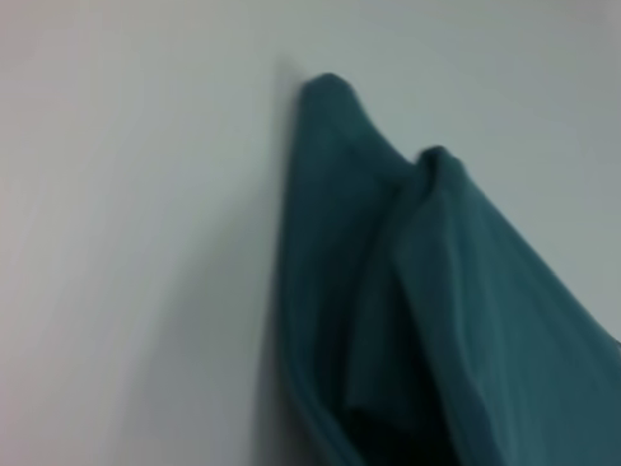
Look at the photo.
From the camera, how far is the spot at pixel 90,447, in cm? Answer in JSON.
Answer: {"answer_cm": 16.6}
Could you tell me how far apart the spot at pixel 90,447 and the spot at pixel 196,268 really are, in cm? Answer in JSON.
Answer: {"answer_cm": 6.1}
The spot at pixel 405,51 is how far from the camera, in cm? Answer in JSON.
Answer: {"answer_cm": 37.5}
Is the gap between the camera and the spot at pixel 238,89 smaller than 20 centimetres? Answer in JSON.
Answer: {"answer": false}
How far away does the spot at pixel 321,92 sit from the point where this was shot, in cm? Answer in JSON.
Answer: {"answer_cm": 29.3}
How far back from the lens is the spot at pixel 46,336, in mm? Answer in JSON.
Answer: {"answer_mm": 170}
